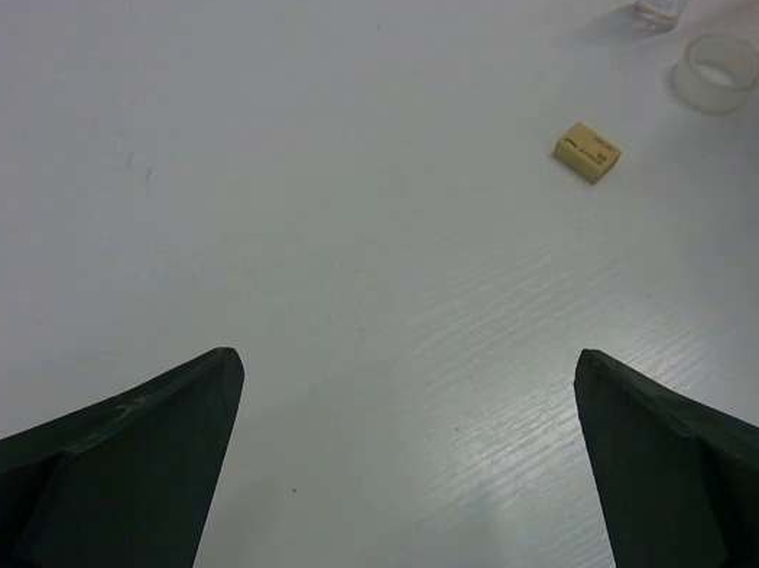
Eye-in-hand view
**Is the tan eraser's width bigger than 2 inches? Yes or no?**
no

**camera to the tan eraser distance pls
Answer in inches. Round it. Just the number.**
13

